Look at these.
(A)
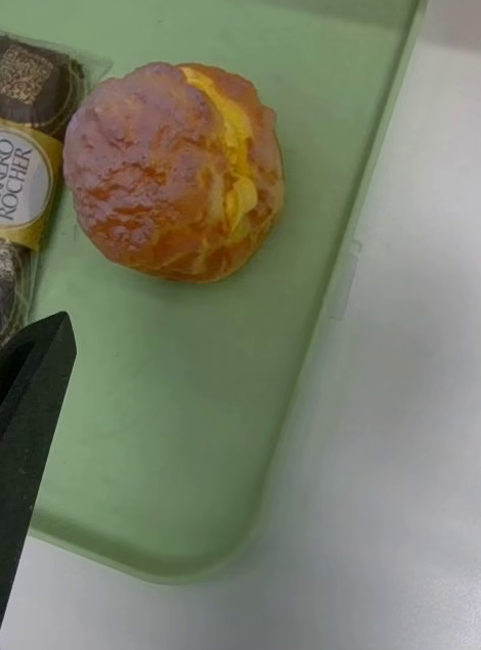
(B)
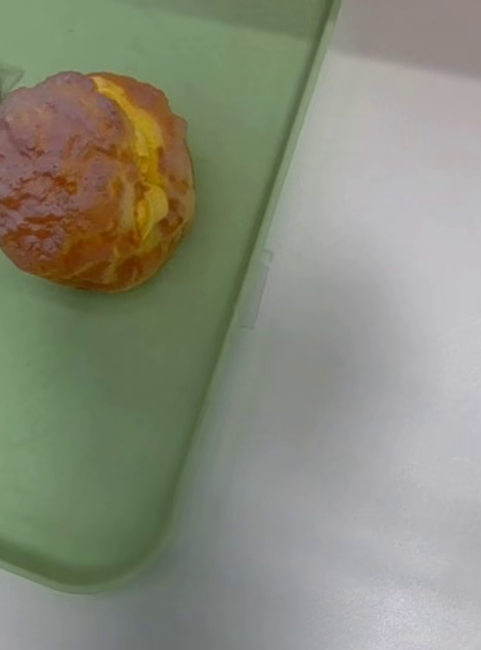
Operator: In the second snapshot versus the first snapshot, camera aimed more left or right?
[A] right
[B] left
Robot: [A] right
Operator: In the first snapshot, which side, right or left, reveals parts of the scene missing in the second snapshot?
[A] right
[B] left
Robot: [B] left
